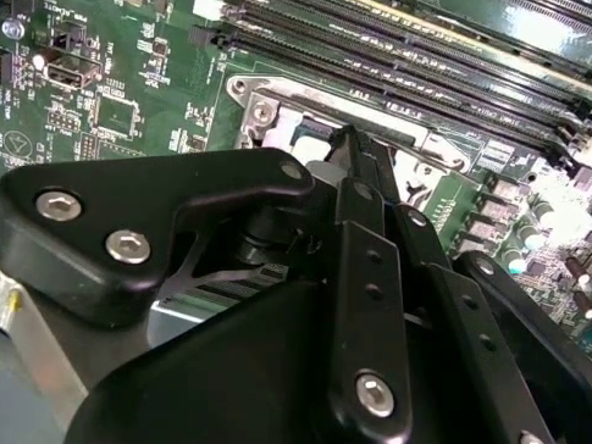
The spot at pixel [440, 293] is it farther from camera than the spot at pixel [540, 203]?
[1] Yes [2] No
[2]
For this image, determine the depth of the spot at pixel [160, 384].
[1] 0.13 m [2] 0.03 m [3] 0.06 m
[3]
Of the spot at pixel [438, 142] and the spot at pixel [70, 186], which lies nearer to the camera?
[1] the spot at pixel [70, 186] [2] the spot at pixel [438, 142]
[1]
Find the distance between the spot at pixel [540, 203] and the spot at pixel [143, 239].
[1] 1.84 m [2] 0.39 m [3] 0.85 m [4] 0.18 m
[4]
